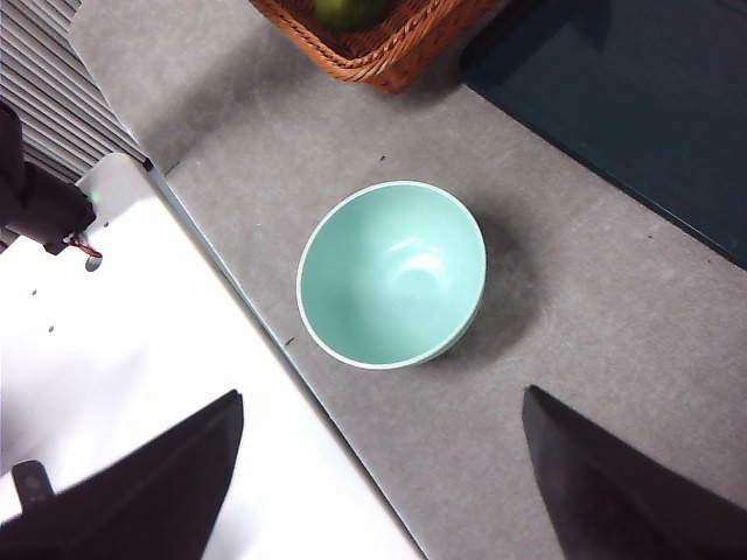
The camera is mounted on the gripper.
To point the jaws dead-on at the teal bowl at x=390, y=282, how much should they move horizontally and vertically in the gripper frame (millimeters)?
The in-plane displacement from the gripper axis to the teal bowl at x=390, y=282 amounts to 5 mm to the right and 65 mm down.
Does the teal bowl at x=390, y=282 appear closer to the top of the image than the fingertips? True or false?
True.
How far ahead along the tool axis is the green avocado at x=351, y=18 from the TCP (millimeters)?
The green avocado at x=351, y=18 is 391 mm ahead.
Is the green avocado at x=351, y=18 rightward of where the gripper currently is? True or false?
false
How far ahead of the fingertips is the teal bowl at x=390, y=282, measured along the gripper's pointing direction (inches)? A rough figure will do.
Approx. 9 in.
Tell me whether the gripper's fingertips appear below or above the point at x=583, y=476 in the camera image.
The gripper's fingertips appear above the point at x=583, y=476 in the camera image.
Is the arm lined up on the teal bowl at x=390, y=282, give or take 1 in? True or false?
false
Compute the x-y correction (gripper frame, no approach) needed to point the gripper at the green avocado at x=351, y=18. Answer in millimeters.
It's 26 mm to the left and 116 mm up in the gripper's frame.
